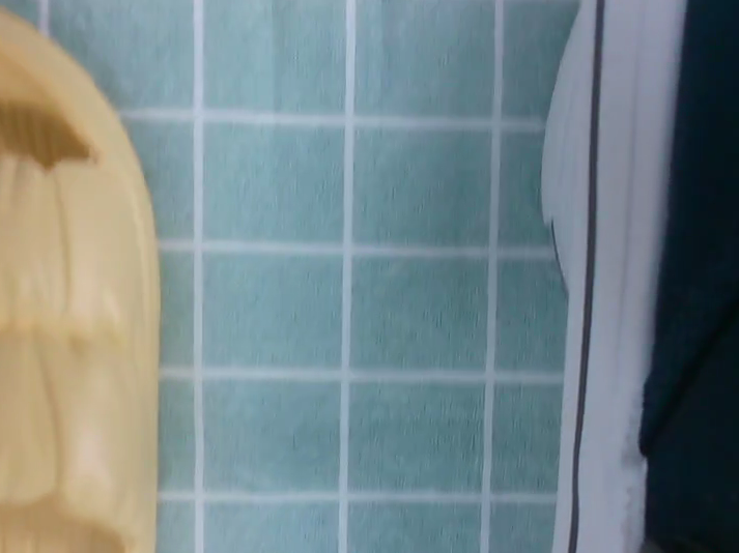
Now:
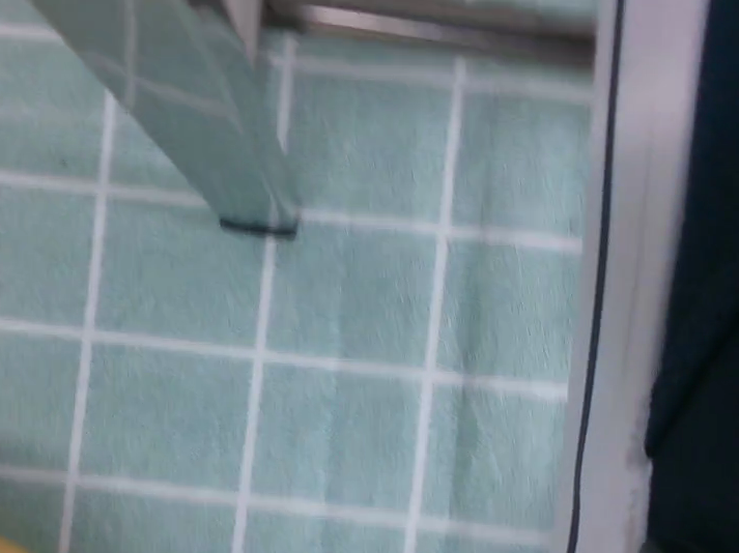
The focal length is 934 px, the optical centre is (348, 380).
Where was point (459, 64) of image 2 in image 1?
out of view
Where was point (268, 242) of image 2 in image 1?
out of view
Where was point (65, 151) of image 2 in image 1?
out of view
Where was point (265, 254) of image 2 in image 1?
out of view
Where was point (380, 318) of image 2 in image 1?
out of view
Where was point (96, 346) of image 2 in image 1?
out of view
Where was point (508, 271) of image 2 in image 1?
out of view
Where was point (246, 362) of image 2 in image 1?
out of view
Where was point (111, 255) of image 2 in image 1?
out of view
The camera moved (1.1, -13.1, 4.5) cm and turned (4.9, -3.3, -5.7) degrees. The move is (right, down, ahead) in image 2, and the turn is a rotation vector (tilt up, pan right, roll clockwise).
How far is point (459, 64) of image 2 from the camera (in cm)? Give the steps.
In image 1: out of view, so can't triangulate
Estimated depth ~ 26.7 cm
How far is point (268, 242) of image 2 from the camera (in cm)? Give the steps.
In image 1: out of view, so can't triangulate
Estimated depth ~ 26.8 cm
